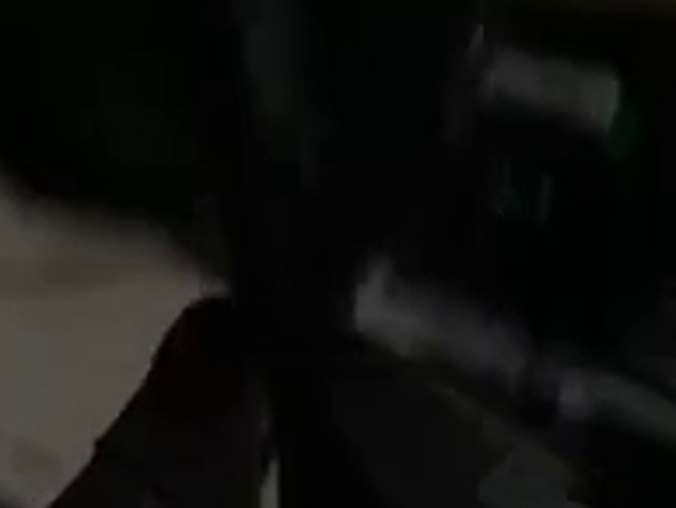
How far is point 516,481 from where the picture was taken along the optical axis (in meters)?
0.07

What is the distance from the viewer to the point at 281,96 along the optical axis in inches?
3.73

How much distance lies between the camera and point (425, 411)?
0.266 feet

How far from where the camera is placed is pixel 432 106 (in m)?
0.10

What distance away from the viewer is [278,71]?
0.09m

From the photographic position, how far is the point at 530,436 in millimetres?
1076

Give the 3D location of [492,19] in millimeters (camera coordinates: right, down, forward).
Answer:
(13, -21, 101)

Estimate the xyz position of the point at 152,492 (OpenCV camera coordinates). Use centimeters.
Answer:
(-1.1, 1.4, 6.9)

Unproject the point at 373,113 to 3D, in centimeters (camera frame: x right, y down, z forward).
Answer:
(0.3, -1.2, 9.8)

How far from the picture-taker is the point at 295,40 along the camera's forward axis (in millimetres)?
92

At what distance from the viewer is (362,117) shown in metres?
0.10

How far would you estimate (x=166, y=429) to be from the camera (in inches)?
3.03
